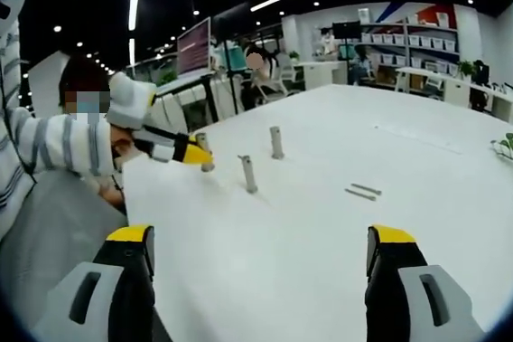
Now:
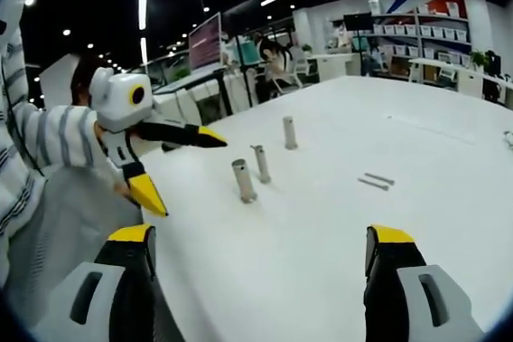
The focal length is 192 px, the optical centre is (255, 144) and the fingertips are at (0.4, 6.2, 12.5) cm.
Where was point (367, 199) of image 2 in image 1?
[355, 209]
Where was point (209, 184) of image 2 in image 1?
[196, 192]
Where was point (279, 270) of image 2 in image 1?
[269, 279]
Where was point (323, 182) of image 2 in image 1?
[311, 192]
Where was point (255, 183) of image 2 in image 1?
[242, 192]
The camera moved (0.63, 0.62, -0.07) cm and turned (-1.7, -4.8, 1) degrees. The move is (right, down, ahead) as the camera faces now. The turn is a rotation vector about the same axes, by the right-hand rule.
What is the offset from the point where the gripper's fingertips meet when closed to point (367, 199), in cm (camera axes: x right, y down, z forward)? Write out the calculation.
Match in image 1: (355, 209)
Lens distortion: too large to triangulate
Depth by eye: about 22.0 cm
Right of the camera: about 15.3 cm
Down from the camera: about 7.5 cm
From the fingertips = (right, down, depth) - fingertips = (15.3, 7.5, 22.0) - (0.4, 6.2, 12.5) = (14.9, 1.3, 9.5) cm
Between the fingers? no
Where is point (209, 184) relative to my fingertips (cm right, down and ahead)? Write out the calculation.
Match in image 1: (196, 192)
Lens distortion: small
Without the rotation = (196, 192) rotated by (1.7, 4.8, -1) degrees = (214, 186)
Disparity in x = 214 - 209 = 5 px, too small to triangulate
Depth by eye: about 33.6 cm
Right of the camera: about -8.2 cm
Down from the camera: about 7.2 cm
From the fingertips = (right, down, depth) - fingertips = (-8.2, 7.2, 33.6) - (0.4, 6.2, 12.5) = (-8.6, 1.0, 21.1) cm
Between the fingers? no
